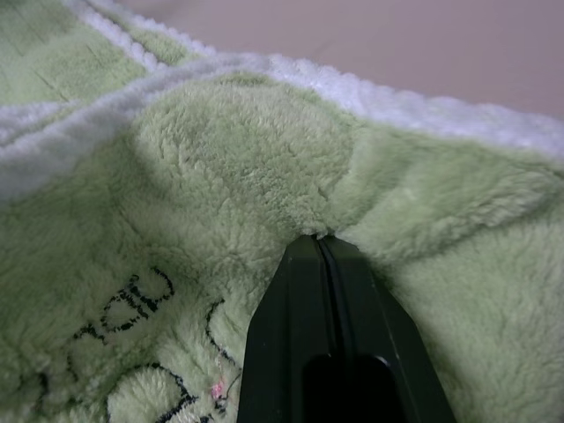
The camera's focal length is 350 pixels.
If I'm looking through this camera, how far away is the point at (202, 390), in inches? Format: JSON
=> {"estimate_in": 3.0}
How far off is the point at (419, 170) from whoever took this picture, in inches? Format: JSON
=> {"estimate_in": 3.2}
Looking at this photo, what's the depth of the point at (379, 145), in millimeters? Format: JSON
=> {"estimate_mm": 88}
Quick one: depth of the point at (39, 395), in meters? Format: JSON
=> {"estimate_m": 0.066}
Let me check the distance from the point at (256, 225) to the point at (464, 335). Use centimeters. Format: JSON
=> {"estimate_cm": 5.3}
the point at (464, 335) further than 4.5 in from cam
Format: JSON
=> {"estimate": false}
